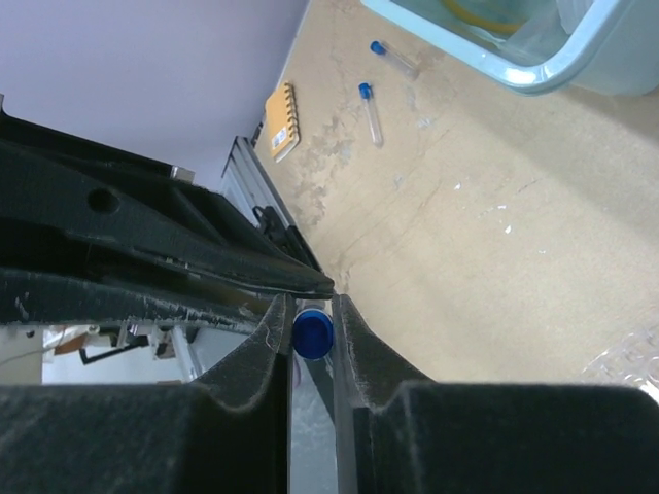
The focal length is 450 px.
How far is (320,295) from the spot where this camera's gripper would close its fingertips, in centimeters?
0.8

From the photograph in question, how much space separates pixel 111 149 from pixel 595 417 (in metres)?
0.188

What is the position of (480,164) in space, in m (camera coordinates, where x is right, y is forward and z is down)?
(0.143, 0.431, -0.079)

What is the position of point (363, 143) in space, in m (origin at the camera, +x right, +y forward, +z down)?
(0.043, 0.569, -0.131)

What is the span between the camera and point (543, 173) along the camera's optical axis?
0.380 metres

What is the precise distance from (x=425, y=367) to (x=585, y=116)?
0.924ft

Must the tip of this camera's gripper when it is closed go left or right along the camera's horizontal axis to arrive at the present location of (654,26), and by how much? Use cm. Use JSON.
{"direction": "right", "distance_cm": 18.3}

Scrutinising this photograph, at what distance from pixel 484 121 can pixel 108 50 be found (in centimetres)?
55.7

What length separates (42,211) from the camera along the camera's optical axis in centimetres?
13.5

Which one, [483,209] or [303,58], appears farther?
[303,58]

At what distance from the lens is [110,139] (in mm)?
755

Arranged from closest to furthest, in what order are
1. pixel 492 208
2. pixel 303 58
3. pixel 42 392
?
pixel 42 392, pixel 492 208, pixel 303 58

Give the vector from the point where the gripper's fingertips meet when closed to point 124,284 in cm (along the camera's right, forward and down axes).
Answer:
(-6.5, 0.2, -0.5)

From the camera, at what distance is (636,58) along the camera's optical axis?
267mm

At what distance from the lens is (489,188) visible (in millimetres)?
422

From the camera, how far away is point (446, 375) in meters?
0.458

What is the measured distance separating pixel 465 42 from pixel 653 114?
0.512 feet

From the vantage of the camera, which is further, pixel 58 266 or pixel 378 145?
pixel 378 145

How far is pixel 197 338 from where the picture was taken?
3.297ft

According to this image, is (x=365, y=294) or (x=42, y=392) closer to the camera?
(x=42, y=392)

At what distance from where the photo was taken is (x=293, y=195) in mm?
702

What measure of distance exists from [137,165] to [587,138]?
0.331 metres

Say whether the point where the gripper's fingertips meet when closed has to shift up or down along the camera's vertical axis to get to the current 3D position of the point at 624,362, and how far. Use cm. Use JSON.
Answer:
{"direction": "down", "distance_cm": 6.7}

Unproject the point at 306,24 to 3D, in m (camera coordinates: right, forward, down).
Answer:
(-0.036, 0.684, -0.340)

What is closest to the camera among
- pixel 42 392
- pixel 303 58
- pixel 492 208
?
pixel 42 392

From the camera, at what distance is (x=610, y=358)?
336 millimetres

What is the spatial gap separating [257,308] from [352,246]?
42.4 cm
